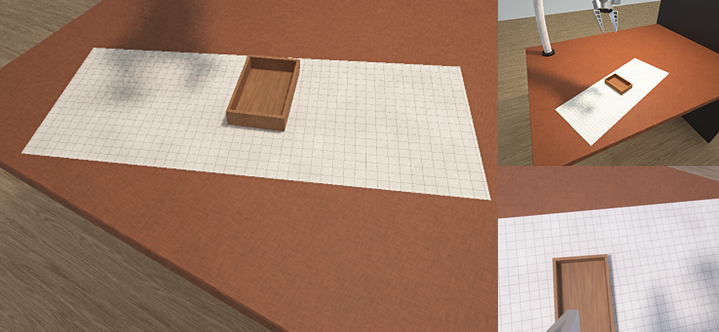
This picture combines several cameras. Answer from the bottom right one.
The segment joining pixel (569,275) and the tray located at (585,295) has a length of forty-two millimetres.
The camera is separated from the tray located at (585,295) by three hundred ninety-one millimetres.
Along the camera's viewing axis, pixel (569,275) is three hundred ninety-eight millimetres out.
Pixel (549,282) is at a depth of three hundred ninety-five millimetres.
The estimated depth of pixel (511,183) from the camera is four hundred thirty-seven millimetres.
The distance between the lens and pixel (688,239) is four hundred thirty-eight millimetres.
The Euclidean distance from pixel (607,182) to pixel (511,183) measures one hundred sixty-seven millimetres.
